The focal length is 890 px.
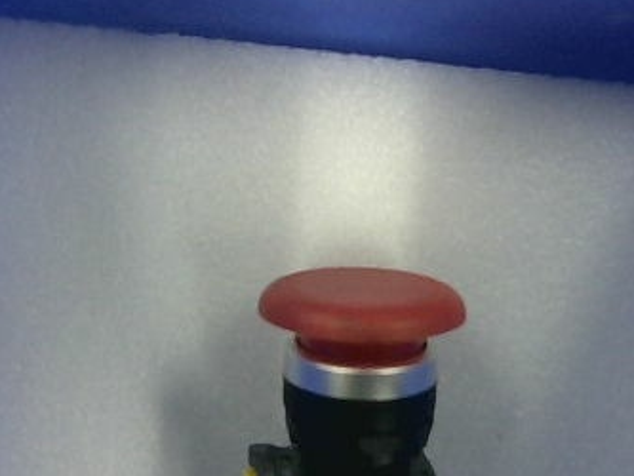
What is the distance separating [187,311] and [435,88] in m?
0.070

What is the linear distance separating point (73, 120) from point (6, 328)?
45mm

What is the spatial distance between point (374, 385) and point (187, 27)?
8.1cm

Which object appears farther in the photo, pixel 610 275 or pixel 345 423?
pixel 610 275

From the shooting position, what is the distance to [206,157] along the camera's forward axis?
0.184 metres

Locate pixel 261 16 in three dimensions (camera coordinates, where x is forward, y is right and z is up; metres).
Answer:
(0.175, -0.011, 0.044)

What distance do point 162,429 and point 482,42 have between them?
0.343 feet

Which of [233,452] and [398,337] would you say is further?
[233,452]

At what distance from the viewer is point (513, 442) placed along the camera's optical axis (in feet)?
0.639

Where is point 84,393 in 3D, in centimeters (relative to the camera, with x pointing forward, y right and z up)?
(18.7, -4.9, -3.3)

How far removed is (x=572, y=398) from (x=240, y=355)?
2.90 inches

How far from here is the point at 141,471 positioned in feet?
0.622

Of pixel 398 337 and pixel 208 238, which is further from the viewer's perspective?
pixel 208 238

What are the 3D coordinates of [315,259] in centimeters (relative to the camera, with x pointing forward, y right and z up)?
(18.8, 0.0, -0.5)

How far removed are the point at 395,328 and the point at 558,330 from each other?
5.3 cm

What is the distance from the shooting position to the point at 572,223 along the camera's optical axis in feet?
0.625

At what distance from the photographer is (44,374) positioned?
0.609ft

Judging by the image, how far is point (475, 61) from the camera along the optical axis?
185mm

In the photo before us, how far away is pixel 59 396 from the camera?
0.186 m

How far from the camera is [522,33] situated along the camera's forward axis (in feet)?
0.573

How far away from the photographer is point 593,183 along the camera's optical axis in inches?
7.47
